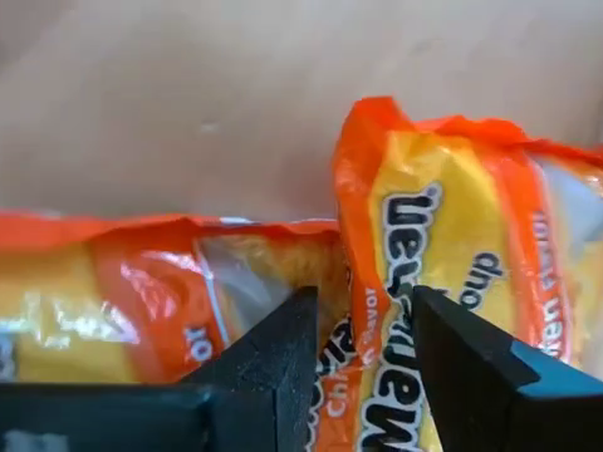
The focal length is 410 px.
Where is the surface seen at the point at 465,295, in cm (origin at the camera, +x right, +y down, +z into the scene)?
(4.6, 2.0, 11.1)

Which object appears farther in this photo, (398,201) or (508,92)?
(508,92)

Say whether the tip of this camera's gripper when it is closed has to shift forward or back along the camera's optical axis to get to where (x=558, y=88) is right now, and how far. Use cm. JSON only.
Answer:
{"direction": "forward", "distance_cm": 3.2}

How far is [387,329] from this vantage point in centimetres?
10.1

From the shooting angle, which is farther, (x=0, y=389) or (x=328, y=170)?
(x=328, y=170)

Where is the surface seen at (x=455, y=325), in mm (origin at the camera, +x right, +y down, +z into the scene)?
(30, 20, 78)

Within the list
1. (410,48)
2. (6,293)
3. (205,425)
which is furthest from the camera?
(410,48)

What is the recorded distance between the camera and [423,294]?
0.320 ft

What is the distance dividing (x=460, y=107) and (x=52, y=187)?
11.9 centimetres

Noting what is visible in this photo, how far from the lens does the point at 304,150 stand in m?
0.117

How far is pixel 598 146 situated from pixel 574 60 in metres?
0.039

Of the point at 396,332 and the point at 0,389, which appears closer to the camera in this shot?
the point at 0,389

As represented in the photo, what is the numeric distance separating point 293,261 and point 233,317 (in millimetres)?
21

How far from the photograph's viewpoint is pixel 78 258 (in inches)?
3.62

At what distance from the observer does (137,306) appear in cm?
9.5

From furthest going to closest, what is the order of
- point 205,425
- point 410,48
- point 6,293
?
point 410,48 → point 6,293 → point 205,425

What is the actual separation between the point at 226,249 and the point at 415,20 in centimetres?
8.5

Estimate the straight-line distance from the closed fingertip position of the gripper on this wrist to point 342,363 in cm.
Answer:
1.7

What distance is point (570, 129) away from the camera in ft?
0.487

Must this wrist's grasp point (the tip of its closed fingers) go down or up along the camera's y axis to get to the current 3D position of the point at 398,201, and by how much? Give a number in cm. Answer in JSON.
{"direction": "up", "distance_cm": 2.6}

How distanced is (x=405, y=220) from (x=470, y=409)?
0.049 meters

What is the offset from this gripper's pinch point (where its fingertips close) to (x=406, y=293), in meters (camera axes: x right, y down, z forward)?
(0.011, -0.003, -0.005)

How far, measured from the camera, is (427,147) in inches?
4.27

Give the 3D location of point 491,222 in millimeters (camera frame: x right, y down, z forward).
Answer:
(54, -1, 111)

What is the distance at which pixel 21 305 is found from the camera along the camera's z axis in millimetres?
88

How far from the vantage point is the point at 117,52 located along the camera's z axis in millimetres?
96

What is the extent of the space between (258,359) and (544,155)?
12.2 centimetres
